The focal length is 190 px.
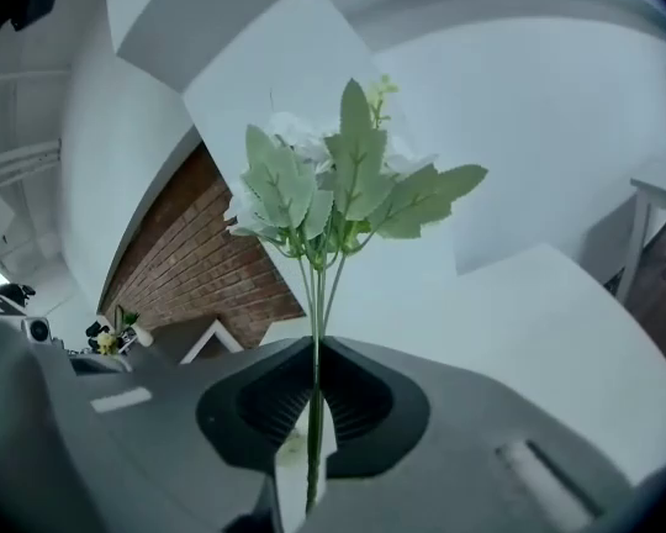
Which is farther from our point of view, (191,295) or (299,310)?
(191,295)

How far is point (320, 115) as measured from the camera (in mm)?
275

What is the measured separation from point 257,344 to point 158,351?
63.2cm

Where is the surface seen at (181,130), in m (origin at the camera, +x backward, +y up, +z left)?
(-0.355, 0.384, 0.430)

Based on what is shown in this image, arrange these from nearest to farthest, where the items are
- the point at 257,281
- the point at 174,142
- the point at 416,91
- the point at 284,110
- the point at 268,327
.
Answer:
1. the point at 284,110
2. the point at 416,91
3. the point at 174,142
4. the point at 257,281
5. the point at 268,327

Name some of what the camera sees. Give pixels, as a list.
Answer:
- stems (317,291)

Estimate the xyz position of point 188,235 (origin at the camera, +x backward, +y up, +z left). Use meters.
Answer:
(-0.714, 0.136, 0.669)

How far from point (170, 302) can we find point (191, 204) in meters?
0.843

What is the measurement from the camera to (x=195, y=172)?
0.552 m

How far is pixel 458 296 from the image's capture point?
0.375 meters

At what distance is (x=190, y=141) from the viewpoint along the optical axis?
407mm

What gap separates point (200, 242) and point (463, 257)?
999 millimetres

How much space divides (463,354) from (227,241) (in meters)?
0.816

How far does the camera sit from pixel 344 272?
1.440ft

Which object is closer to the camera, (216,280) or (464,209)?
(464,209)

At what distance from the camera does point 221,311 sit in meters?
0.928

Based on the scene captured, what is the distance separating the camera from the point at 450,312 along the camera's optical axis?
14.02 inches

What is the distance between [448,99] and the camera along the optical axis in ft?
1.064
